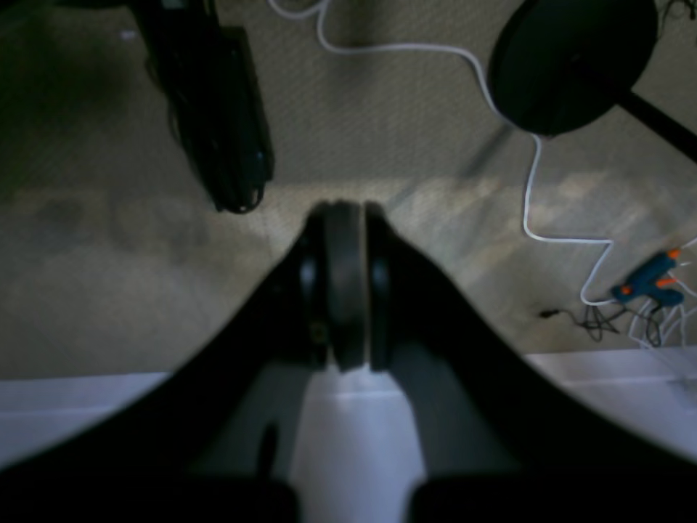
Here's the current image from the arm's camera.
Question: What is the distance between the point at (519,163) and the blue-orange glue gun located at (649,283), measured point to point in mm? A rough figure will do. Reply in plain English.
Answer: From the point at (519,163) to the blue-orange glue gun located at (649,283) it is 516 mm.

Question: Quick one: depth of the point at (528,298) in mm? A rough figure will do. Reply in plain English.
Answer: From where the picture was taken, the point at (528,298) is about 966 mm away.

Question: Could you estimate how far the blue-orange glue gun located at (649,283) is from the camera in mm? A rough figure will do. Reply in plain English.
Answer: The range from the camera to the blue-orange glue gun located at (649,283) is 921 mm.

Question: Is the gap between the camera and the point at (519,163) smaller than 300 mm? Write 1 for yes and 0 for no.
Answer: 0

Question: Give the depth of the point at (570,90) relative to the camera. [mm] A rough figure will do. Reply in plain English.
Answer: Looking through the camera, the point at (570,90) is about 598 mm away.

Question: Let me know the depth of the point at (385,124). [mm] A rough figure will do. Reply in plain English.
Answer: The camera sees the point at (385,124) at a depth of 641 mm.

